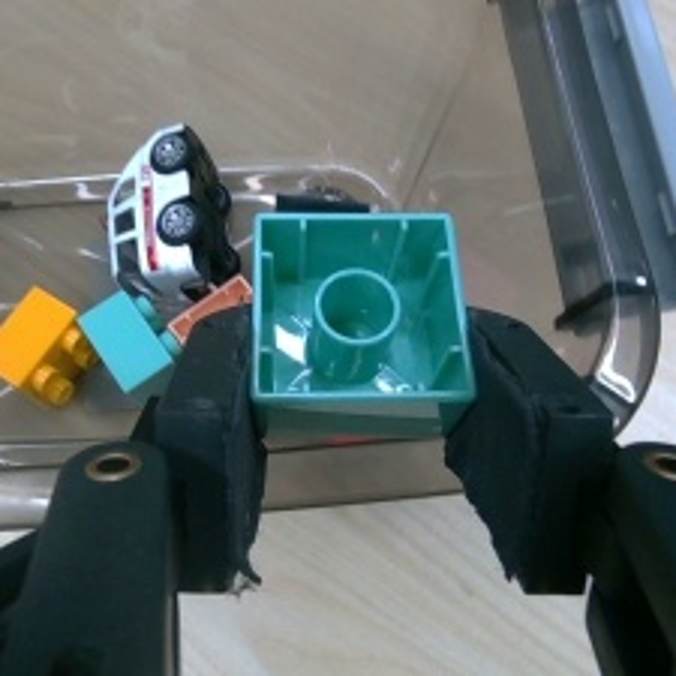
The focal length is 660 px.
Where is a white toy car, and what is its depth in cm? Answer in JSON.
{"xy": [175, 256], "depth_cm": 21.7}
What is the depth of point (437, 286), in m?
0.097
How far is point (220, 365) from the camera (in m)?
0.081
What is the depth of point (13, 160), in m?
0.269
